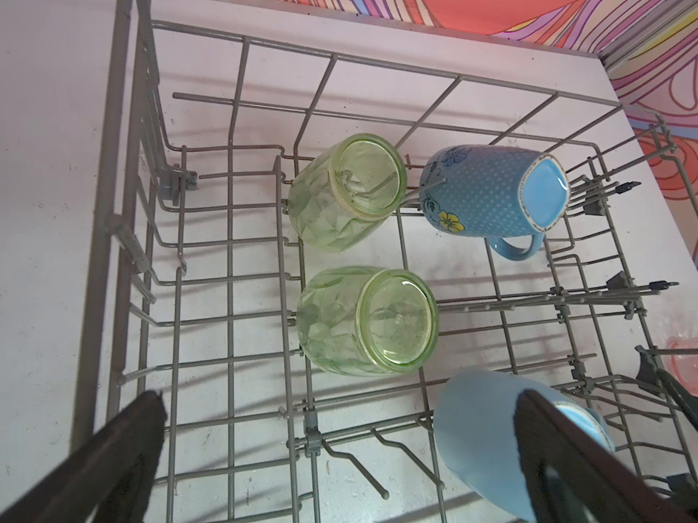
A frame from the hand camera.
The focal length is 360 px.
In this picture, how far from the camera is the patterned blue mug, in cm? 27.7
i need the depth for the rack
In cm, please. 35.2
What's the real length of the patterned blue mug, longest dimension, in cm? 11.4
